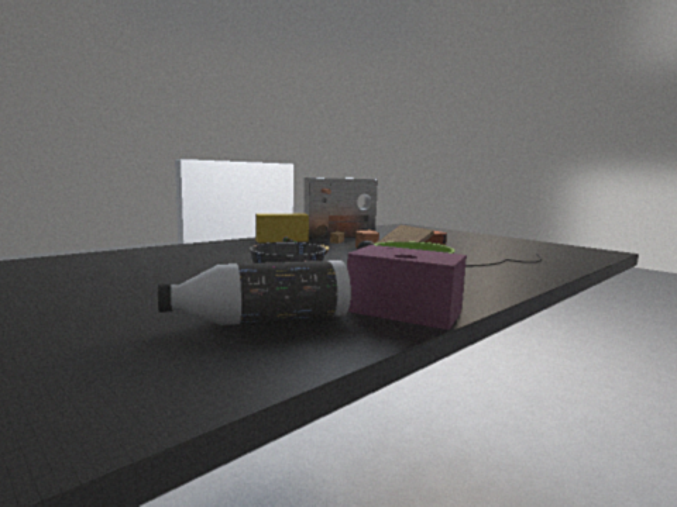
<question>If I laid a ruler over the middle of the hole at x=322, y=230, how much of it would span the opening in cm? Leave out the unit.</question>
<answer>3.1</answer>
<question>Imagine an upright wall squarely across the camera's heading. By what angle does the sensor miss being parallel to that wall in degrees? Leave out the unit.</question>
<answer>10</answer>
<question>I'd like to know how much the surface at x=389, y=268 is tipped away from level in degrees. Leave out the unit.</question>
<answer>90</answer>
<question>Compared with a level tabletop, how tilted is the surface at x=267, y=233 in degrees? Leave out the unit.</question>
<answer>90</answer>
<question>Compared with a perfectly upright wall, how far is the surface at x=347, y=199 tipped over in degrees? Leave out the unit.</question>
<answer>0</answer>
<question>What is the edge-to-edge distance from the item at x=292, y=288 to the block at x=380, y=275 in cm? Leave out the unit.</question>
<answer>1.1</answer>
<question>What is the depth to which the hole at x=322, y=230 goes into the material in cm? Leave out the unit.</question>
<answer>0.8</answer>
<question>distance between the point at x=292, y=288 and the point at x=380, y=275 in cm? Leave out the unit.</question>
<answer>10.8</answer>
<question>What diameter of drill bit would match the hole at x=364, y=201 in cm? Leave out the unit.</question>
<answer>4.2</answer>
